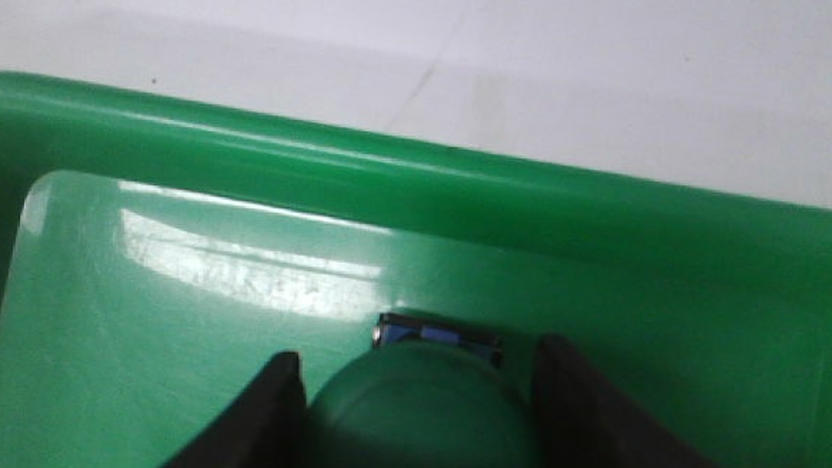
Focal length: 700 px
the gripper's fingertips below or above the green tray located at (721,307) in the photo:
Below
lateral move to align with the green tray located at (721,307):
Right: 0.08 metres
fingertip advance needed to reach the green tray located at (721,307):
0.06 metres
